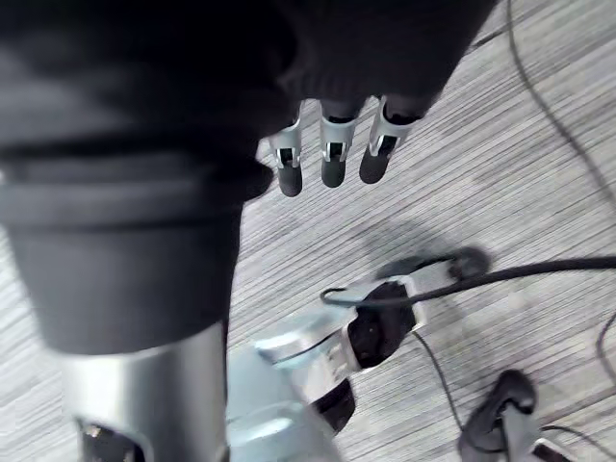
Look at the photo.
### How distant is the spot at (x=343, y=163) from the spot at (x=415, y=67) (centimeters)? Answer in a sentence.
The direct distance between the spot at (x=415, y=67) and the spot at (x=343, y=163) works out to 11.7 cm.

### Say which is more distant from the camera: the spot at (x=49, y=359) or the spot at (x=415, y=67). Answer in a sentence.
In this photo, of the spot at (x=49, y=359) and the spot at (x=415, y=67), the more distant one is the spot at (x=49, y=359).

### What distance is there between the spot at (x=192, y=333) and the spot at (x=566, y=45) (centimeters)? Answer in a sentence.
The segment joining the spot at (x=192, y=333) and the spot at (x=566, y=45) has a length of 75.9 cm.

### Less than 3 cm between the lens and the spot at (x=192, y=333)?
no

